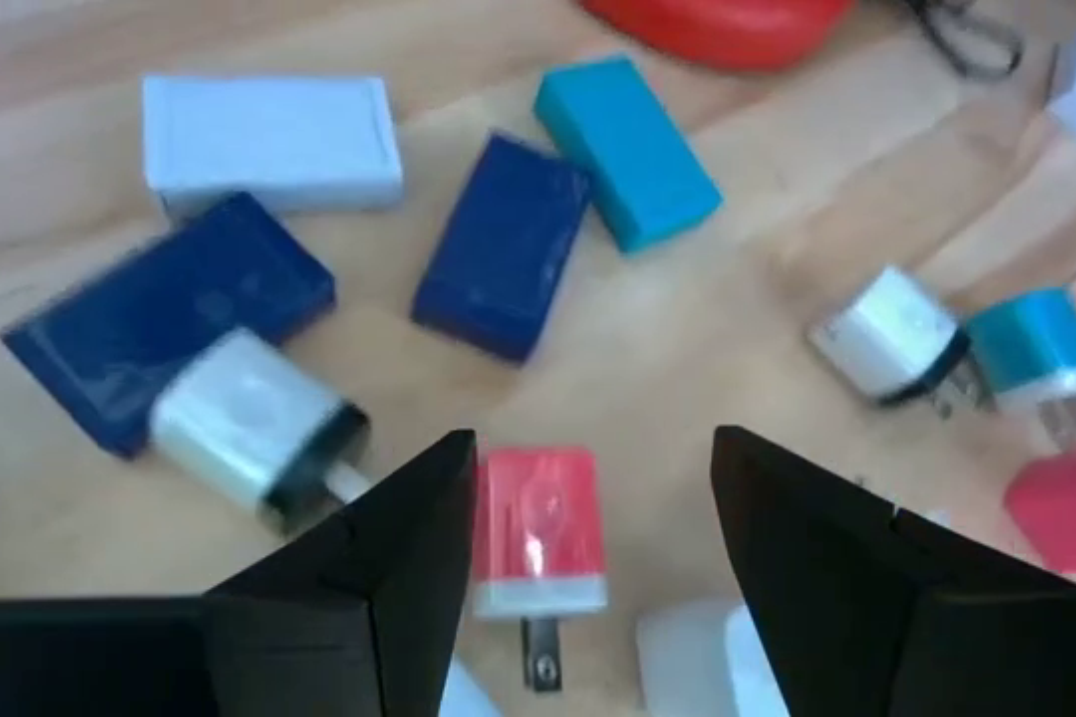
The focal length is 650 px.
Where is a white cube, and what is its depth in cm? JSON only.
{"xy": [256, 431], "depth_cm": 13.0}
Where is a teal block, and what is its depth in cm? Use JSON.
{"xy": [626, 122], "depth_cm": 20.5}
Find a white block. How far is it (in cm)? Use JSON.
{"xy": [273, 138], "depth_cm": 17.0}
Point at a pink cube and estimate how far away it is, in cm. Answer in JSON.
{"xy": [537, 536], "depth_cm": 13.8}
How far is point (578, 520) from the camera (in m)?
0.141
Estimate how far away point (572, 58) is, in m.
0.231
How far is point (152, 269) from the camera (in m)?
0.147
